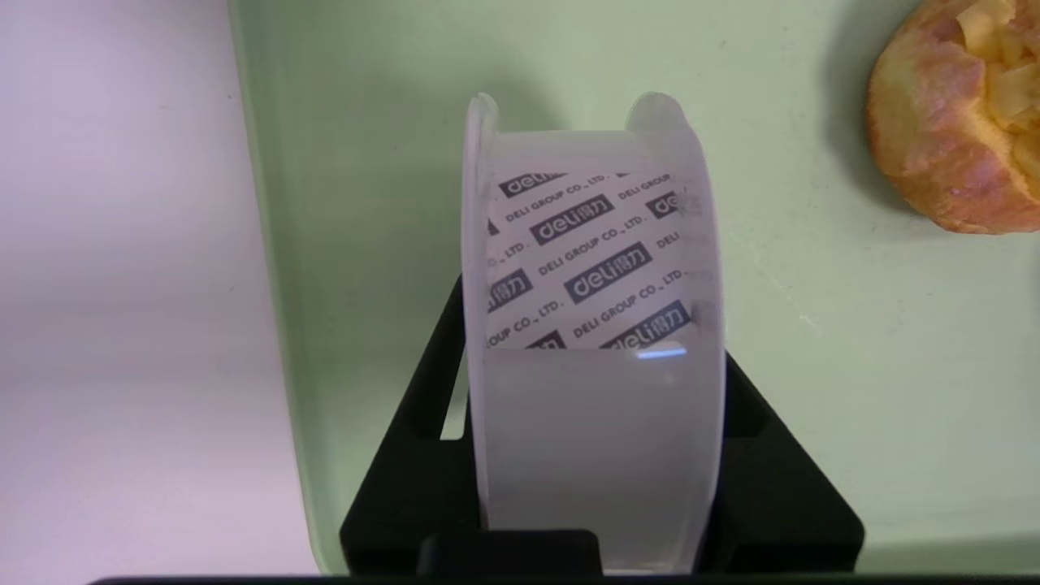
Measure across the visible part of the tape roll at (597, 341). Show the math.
Real size ~ 3.7 cm
Edges: (465, 338), (723, 330)
Apparent size = sqrt((723 - 465)**2 + (338 - 330)**2) = 258 px
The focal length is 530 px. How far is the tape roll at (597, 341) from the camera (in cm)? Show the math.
Distance from the camera = focal length * real size / apparent size = 530 * 3.7 / 258 = 7.6 cm
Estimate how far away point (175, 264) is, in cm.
17.3
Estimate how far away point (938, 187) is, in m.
0.14
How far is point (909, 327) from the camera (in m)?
0.18
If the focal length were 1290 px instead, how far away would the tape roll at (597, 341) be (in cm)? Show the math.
Distance from the camera = focal length * real size / apparent size = 1290 * 3.7 / 258 = 18.5 cm
